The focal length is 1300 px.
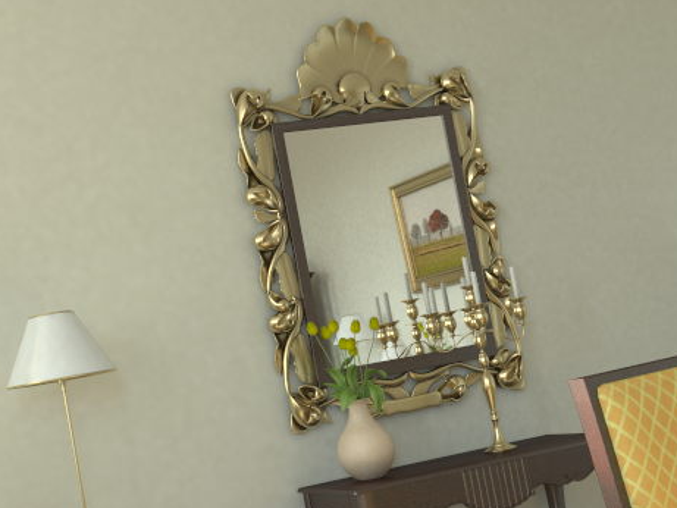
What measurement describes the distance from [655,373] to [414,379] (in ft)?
6.52

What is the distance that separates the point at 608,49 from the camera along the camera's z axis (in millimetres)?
5965

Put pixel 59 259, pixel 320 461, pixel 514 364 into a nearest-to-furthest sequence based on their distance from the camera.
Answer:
pixel 59 259, pixel 320 461, pixel 514 364

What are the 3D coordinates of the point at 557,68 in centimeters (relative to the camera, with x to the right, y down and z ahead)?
(93, -80, 583)

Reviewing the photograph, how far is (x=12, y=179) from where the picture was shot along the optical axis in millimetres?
4672

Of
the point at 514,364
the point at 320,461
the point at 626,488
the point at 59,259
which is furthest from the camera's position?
the point at 514,364

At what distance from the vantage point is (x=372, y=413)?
17.0 feet

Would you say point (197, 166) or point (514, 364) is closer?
point (197, 166)

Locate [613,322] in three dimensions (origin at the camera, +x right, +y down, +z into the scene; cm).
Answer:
(117, 30, 575)

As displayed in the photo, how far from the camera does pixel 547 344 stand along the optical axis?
5.59 meters

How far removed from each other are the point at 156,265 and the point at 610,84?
2.28 meters

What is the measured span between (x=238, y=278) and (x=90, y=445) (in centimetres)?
87

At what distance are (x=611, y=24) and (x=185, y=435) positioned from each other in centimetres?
271

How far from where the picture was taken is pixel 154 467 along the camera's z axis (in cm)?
475

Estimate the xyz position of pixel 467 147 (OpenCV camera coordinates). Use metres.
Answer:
(0.53, -0.44, 5.52)

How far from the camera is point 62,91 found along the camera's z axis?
15.8 feet

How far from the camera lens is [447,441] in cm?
531

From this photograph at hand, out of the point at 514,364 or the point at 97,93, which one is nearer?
the point at 97,93

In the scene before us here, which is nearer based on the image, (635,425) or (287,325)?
(635,425)

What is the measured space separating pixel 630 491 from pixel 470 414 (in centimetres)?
226

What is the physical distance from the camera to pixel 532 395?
5521 mm

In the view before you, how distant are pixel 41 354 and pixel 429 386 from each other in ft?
5.67

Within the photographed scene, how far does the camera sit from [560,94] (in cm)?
581
